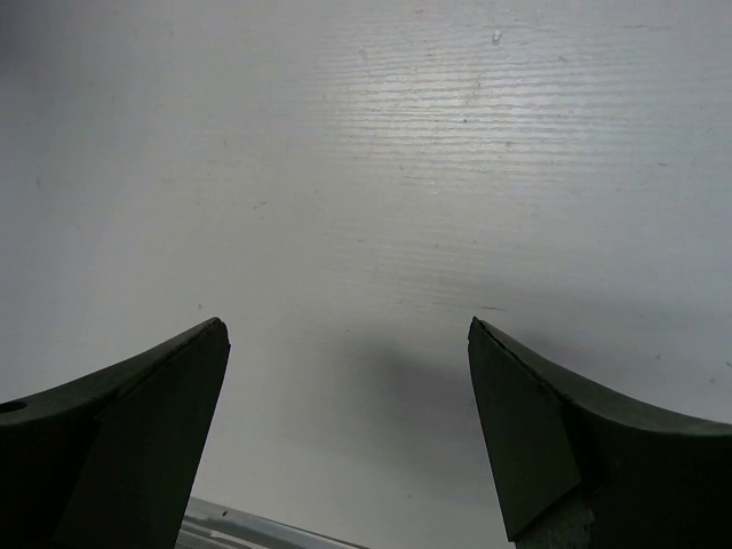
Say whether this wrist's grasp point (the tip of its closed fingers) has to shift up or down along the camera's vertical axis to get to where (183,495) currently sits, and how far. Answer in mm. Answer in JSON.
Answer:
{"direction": "down", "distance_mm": 39}

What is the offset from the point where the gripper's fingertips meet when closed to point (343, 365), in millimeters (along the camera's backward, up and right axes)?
(-105, -31, -7)

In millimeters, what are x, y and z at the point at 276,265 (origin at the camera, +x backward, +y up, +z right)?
(-257, 9, -52)

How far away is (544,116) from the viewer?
207 mm

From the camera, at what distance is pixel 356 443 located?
0.851ft

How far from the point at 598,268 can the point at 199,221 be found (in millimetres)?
219

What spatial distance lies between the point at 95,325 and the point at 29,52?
180mm

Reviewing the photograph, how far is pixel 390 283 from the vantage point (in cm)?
24.0

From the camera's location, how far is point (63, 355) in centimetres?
31.4

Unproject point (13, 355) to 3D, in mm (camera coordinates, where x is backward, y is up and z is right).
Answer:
(-329, -55, -262)

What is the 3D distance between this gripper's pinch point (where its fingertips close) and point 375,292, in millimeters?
95

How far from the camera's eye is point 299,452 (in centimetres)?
27.1

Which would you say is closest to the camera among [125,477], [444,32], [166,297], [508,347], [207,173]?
[125,477]

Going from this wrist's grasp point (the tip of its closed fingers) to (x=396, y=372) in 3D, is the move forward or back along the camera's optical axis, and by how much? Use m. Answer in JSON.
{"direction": "forward", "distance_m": 0.097}

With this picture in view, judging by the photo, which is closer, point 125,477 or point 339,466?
point 125,477

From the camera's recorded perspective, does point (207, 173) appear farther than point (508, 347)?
Yes

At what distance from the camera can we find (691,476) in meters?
0.051

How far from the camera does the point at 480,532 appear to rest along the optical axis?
246mm

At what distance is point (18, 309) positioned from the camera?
0.320 m

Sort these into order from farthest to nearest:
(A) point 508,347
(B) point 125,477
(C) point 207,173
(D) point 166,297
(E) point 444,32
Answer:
(D) point 166,297 → (C) point 207,173 → (E) point 444,32 → (A) point 508,347 → (B) point 125,477

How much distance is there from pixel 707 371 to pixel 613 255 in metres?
0.068

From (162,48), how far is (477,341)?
24.7 cm

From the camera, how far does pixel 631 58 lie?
19.4 centimetres

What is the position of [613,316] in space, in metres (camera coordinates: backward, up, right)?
(-0.211, -0.017, 0.117)

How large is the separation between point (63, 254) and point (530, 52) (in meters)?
0.310

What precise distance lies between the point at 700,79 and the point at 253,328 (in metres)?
0.251

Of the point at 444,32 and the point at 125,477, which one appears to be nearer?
the point at 125,477
